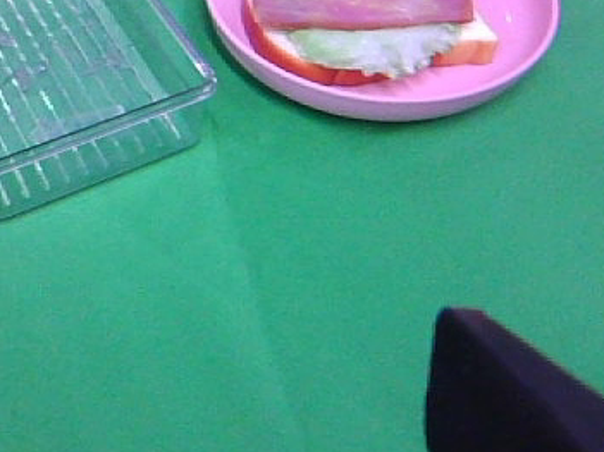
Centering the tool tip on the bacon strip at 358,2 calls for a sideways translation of 10.7 cm right.
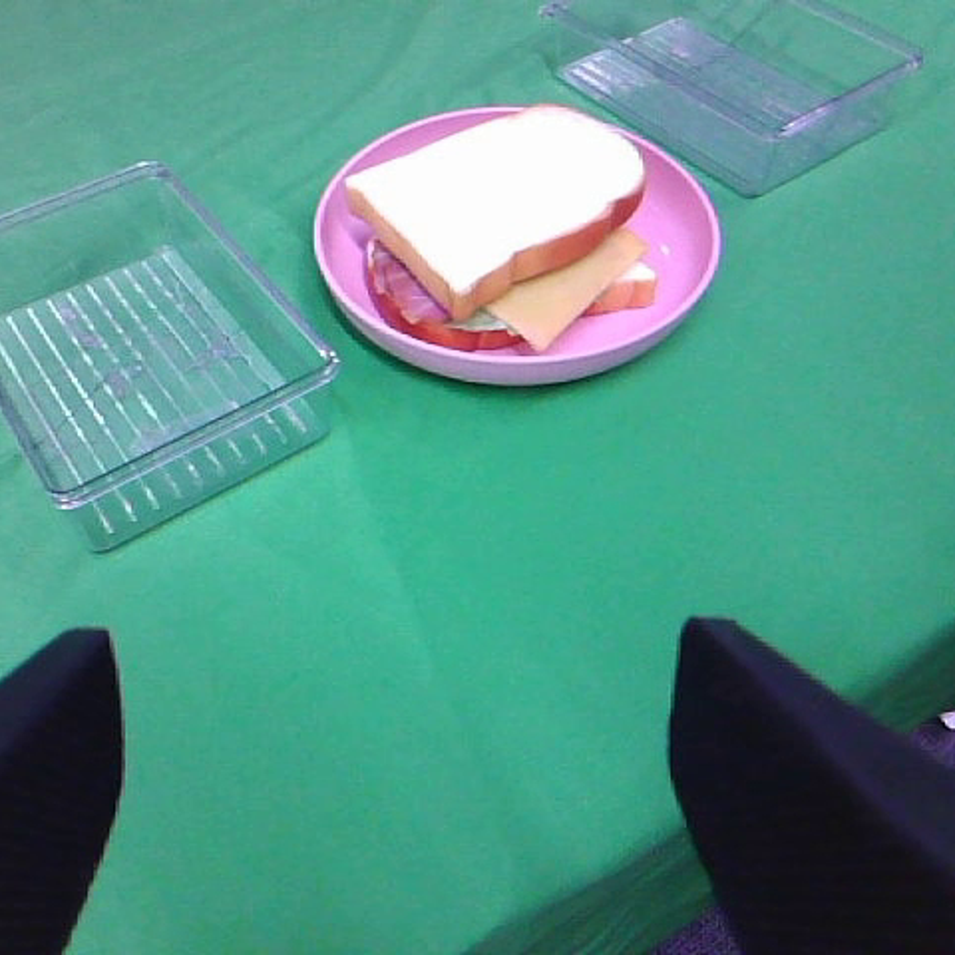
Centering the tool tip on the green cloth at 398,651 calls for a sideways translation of 0.6 cm right.
